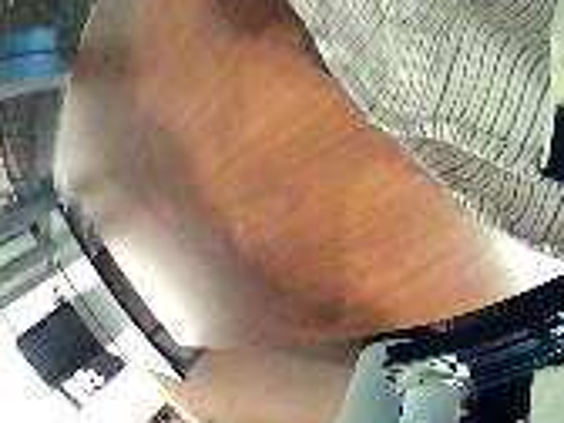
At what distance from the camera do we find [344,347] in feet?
4.645

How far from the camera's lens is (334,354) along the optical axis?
148.5 centimetres

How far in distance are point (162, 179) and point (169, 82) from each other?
0.136 metres

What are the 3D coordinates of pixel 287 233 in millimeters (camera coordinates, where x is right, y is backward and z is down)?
(6, -273, 24)

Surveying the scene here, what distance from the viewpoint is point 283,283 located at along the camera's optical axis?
1.015 feet

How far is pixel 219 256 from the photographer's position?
13.50 inches

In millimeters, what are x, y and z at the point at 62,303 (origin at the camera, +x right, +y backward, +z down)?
(-3542, -3076, 1547)

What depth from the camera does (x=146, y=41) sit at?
24.6 cm

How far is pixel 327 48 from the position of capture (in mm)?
174

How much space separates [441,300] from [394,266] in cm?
6.4

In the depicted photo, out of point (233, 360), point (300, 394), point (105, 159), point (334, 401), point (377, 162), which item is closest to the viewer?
point (377, 162)

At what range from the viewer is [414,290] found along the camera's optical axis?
0.233 meters

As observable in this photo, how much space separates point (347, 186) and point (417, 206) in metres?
0.064

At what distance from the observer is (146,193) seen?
365 millimetres

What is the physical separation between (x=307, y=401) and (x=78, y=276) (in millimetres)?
2083

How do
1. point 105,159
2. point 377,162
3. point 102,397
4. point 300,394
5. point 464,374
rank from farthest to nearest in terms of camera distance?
point 102,397
point 300,394
point 105,159
point 464,374
point 377,162

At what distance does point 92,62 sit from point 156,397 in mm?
7165

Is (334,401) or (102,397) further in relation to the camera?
(102,397)

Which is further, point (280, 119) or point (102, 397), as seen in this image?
point (102, 397)

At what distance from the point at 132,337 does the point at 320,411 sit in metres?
1.954

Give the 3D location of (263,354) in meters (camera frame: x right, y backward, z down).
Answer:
(-0.141, -1.857, 1.147)

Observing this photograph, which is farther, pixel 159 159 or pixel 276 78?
pixel 159 159

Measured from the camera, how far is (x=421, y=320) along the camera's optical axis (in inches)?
9.55
